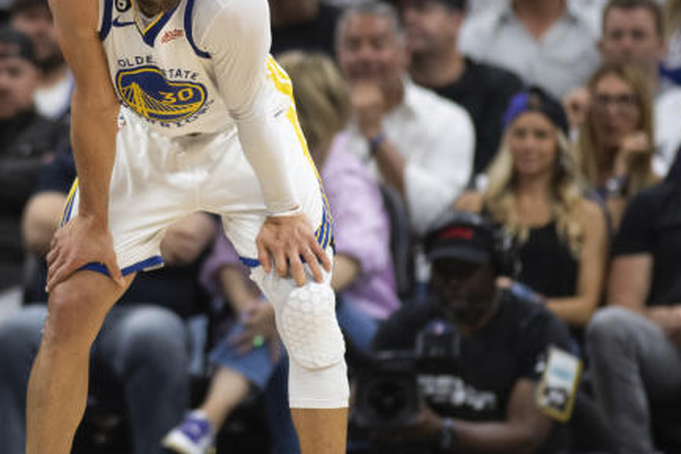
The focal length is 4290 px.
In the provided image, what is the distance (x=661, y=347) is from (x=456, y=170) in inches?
80.5

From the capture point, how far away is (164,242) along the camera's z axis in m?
16.2

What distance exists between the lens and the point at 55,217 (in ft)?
53.1

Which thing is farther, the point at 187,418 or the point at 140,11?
the point at 187,418

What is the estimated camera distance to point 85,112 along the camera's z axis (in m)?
10.4

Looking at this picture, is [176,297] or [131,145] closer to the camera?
[131,145]

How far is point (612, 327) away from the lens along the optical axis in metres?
15.5

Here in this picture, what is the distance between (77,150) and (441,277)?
16.1 ft

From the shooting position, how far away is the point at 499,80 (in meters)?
18.3

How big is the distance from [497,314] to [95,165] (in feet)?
16.9

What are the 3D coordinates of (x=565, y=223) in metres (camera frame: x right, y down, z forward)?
(0.86, -0.01, 16.42)

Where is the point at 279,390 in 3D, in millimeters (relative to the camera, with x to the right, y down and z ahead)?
(-230, 612, 16061)

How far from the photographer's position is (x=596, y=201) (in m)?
16.5

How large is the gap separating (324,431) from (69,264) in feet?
2.45

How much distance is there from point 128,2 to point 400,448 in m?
5.03

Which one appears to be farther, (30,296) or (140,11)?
(30,296)

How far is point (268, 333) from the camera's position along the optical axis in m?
15.9

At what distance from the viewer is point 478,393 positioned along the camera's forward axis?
50.4 ft

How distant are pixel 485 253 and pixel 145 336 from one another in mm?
1431

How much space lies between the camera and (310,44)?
61.7ft

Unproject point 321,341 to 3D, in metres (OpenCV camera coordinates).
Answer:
(-0.05, 0.28, 10.50)
